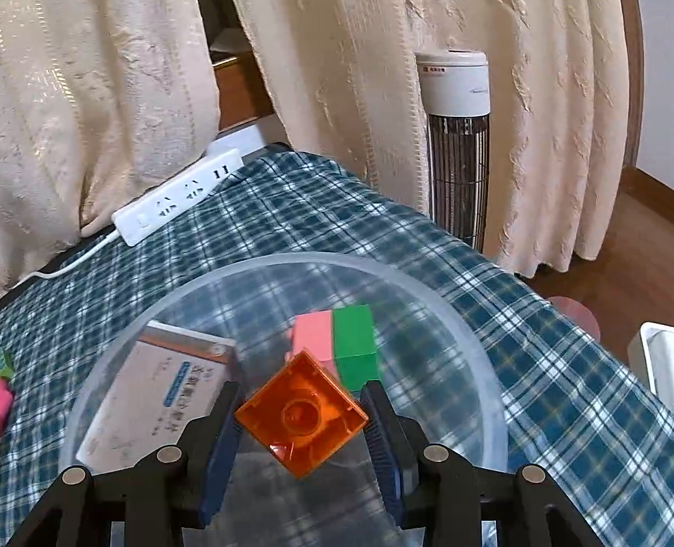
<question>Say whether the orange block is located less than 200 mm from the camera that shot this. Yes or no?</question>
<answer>yes</answer>
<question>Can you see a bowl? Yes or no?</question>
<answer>yes</answer>
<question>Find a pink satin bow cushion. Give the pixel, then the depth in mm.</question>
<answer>This photo doesn't show any pink satin bow cushion.</answer>
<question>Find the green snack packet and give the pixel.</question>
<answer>This image doesn't seem to have a green snack packet in it.</answer>
